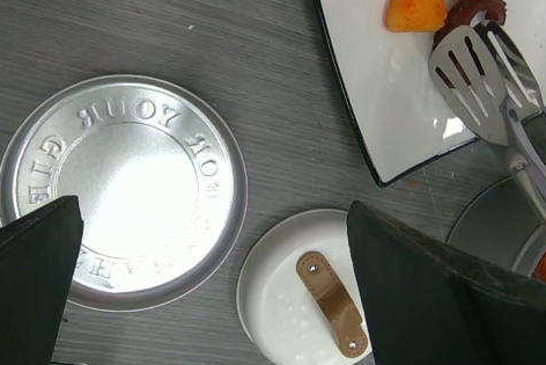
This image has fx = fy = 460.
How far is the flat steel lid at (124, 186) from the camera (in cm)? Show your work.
Physical span ≈ 14.3 cm
Opposite edges: (46, 100), (207, 277)
Apparent span = √((207 − 46)² + (277 − 100)²) = 239 px
Depth = focal length × physical span / apparent span = 460 × 14.3 / 239 = 27.5 cm
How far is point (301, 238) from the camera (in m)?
0.273
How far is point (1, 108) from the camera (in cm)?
24.3
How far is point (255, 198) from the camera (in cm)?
28.4
